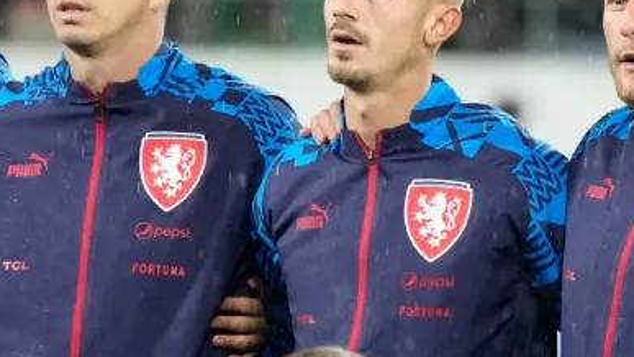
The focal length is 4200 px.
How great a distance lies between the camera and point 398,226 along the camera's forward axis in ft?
35.0

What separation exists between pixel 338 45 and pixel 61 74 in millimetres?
892

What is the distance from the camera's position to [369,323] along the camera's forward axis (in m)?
10.5

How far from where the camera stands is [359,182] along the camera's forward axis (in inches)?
426

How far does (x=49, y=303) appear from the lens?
1077cm

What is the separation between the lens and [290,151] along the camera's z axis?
11.0 metres

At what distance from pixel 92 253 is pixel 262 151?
612 mm

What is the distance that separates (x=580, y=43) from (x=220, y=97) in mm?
15768

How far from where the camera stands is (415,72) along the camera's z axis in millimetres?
10864

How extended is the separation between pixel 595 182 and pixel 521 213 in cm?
20

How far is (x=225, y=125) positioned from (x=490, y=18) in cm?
1566

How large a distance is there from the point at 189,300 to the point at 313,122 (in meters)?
0.66

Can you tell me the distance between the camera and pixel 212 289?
35.5 ft

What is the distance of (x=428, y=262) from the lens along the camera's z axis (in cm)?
1057

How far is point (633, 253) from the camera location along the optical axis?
1014 cm

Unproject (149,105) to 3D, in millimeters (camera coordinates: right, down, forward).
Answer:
(-441, -192, 11062)

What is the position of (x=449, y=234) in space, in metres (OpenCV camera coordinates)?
(0.33, 0.14, 10.57)

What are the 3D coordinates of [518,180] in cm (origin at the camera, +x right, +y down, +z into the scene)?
(51, 1, 1056)
